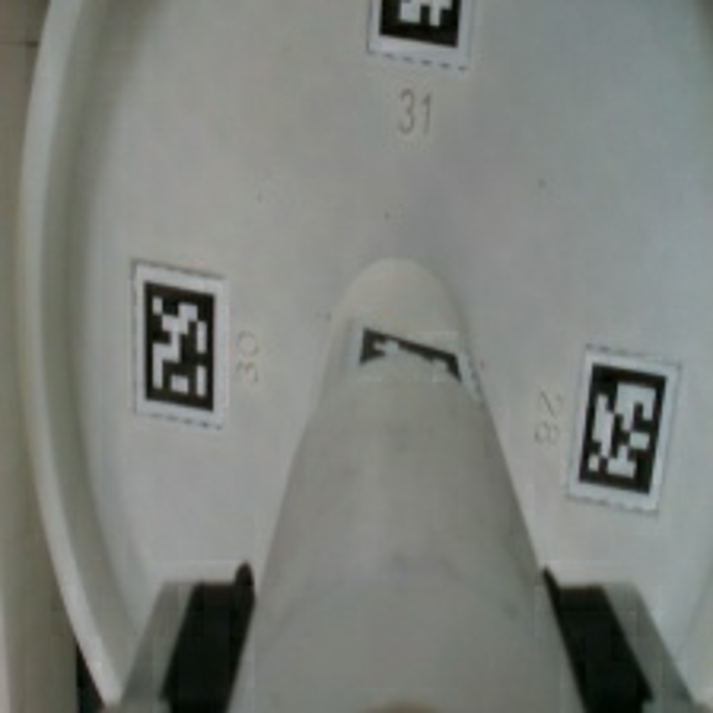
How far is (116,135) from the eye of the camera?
5.10 inches

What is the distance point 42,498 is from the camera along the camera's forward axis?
0.134 m

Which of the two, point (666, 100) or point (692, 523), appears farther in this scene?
point (692, 523)

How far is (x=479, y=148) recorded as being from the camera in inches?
5.00

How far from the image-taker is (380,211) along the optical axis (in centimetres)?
13.2

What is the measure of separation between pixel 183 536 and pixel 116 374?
3.3 centimetres

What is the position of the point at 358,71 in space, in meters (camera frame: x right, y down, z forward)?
(-0.001, -0.039, 0.126)

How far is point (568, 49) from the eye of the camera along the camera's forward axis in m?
0.121

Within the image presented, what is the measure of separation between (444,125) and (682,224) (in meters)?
0.061

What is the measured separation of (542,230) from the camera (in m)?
0.129

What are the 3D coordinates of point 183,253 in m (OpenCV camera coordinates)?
(-0.048, -0.015, 0.136)

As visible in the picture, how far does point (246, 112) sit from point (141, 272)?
0.038m

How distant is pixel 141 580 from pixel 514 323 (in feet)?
0.382

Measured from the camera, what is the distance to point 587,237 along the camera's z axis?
128 millimetres

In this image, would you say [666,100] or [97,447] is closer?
[666,100]

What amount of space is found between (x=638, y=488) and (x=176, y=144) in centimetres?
13.6

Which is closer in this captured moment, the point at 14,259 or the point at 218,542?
the point at 14,259

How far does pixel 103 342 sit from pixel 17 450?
0.025 meters

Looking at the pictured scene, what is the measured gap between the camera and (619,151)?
0.407 ft

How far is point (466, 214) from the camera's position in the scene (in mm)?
130

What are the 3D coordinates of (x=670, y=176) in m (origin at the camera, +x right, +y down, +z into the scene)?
(0.076, -0.024, 0.124)
